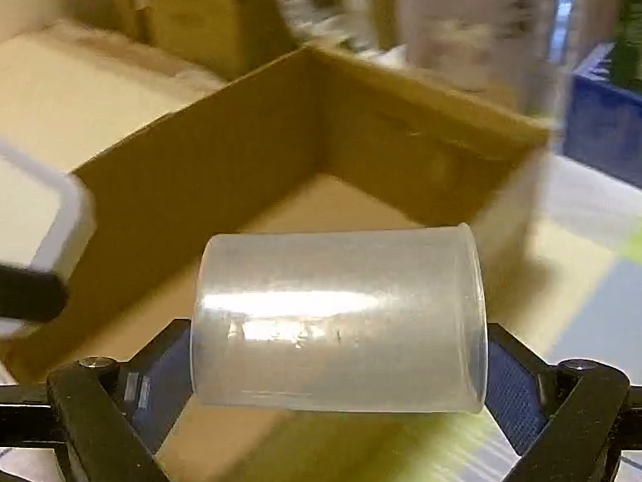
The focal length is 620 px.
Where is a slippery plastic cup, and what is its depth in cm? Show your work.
Location: (338, 325)
Endpoints: (192, 319), (486, 319)
Span in the image = 486 - 192 = 294 px
True span ≈ 6.2 cm
Depth = focal length * true span / span in the image = 620 * 6.2 / 294 = 13.1 cm
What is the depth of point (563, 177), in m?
0.551
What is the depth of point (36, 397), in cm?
8.2
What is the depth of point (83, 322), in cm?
39.9
